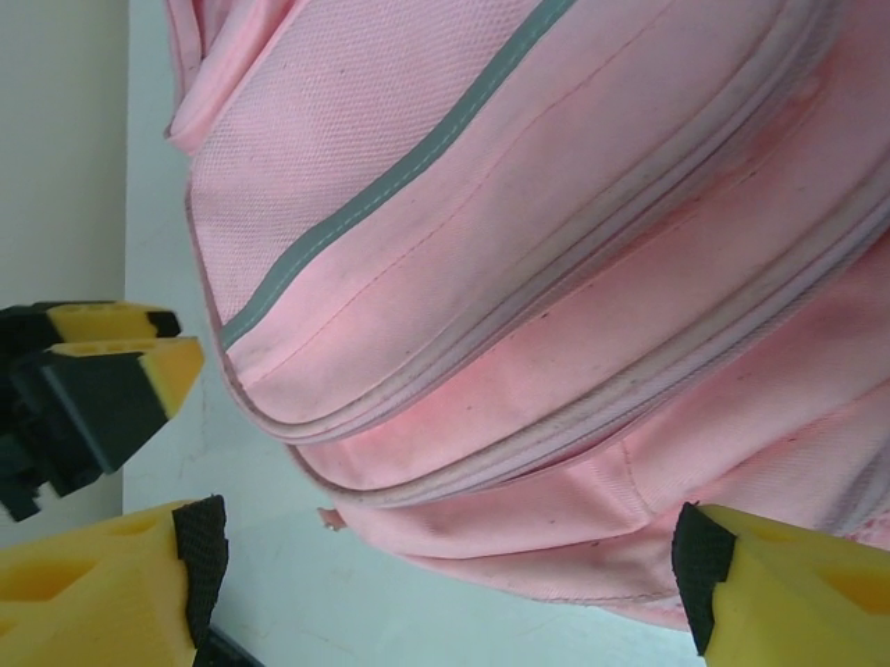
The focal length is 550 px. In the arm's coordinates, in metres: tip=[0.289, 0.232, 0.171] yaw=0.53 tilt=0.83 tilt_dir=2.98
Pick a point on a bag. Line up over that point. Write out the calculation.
Bag: at (545, 257)
Spot straight below the gripper: (709, 426)
Error right in the picture ≈ -0.011 m
Error up in the picture ≈ 0.054 m
Picture right, in the arm's axes = (cos(yaw), sin(yaw)) = (cos(0.53), sin(0.53)) = (0.863, 0.506)
Picture up, in the arm's axes = (-sin(yaw), cos(yaw)) = (-0.506, 0.863)
Move = error right · picture right + error up · picture up = -0.011 · (0.863, 0.506) + 0.054 · (-0.506, 0.863) = (-0.037, 0.041) m
Goal = tip + move = (0.289, 0.232) + (-0.037, 0.041) = (0.252, 0.273) m
Length of the move = √((-0.037)² + 0.041²) = 0.055 m
Lined up already (within 0.02 m)? 0.055 ≥ 0.02, so no
